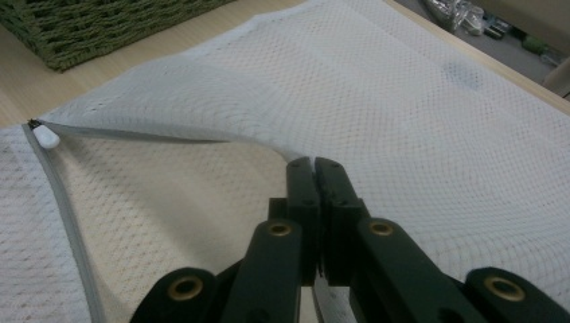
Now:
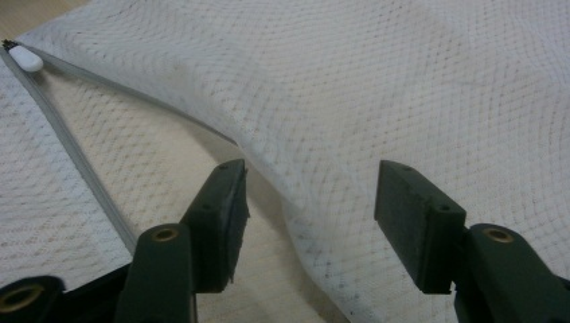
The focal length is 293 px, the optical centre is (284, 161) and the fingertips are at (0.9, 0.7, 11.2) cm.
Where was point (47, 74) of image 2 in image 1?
[64, 157]
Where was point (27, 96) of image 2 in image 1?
[41, 171]
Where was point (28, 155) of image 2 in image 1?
[30, 227]
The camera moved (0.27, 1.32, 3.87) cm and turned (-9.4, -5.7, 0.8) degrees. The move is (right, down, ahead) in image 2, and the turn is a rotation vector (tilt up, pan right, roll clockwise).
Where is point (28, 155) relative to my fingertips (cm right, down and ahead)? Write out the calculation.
Same point in image 1: (30, 227)
Lens distortion: small
Without the rotation = (30, 227) rotated by (9.4, 5.7, -0.8) degrees = (83, 178)
Shift in x = 83 - 28 = 55 px
Pixels from centre = 83 - 284 = -201 px
Depth = (focal length × move right - pixels from centre × move ahead) / shift = (293 × 0.27 - (-201) × 3.87) / 55 = (79.11 - (-777.87)) / 55 = 856.98 / 55 = 15.6 cm
Right of the camera = (x - centre x) × depth / focal length = (28 - 284) × 15.6 / 293 = -13.6 cm
Down from the camera = (y - centre y) × depth / focal length = (155 - 161) × 15.6 / 293 = -0.3 cm
Offset = (right, down, depth) - fingertips = (-13.6, -0.3, 15.6) - (0.9, 0.7, 11.2) = (-14.5, -1.0, 4.4) cm
Is that point where the fingertips would close? no
